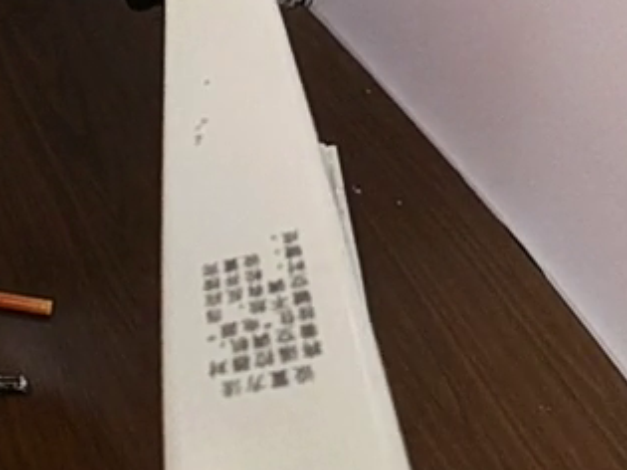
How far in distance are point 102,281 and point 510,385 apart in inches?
13.85

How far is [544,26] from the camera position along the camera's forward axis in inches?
27.71

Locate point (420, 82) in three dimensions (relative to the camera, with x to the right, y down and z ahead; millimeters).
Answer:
(139, -194, 845)

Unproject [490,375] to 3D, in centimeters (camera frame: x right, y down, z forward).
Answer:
(15.4, 12.2, 56.7)

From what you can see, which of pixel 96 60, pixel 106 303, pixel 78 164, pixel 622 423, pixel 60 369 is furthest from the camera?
pixel 96 60

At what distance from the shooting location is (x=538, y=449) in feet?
1.732

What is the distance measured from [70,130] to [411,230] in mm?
335

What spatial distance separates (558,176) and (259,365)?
0.693m

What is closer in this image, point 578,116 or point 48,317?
point 48,317

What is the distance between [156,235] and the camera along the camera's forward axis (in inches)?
20.21

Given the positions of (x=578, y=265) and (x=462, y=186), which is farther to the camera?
(x=462, y=186)

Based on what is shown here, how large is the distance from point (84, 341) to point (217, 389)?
1.189ft

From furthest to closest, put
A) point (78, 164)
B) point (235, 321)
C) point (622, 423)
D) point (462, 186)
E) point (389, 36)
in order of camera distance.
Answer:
1. point (389, 36)
2. point (462, 186)
3. point (622, 423)
4. point (78, 164)
5. point (235, 321)

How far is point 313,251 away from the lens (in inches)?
3.98

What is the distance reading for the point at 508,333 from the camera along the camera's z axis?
616 mm

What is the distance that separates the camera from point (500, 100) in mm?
761

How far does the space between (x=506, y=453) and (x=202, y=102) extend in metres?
0.463

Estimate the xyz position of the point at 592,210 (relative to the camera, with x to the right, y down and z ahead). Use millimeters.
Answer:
(302, -25, 692)

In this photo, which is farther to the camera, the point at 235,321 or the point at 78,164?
the point at 78,164

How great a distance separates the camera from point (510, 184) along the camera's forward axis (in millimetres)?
767

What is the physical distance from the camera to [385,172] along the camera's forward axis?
71.7 centimetres

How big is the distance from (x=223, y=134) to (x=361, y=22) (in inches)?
33.08

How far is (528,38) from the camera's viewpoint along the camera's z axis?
0.721 m
